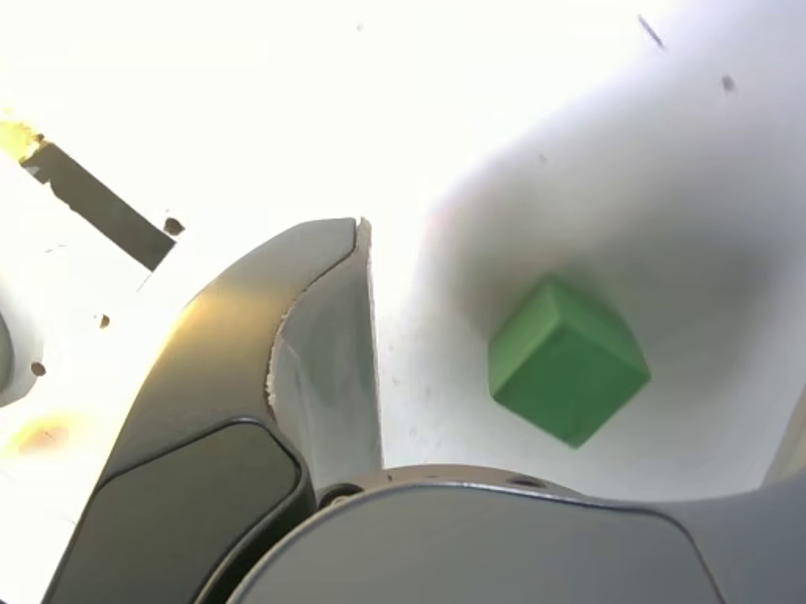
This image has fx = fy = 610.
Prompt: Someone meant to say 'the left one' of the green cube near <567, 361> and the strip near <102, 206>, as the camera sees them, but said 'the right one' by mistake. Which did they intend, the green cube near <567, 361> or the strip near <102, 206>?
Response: the strip

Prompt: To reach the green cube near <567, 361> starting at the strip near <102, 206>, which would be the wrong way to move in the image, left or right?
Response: left

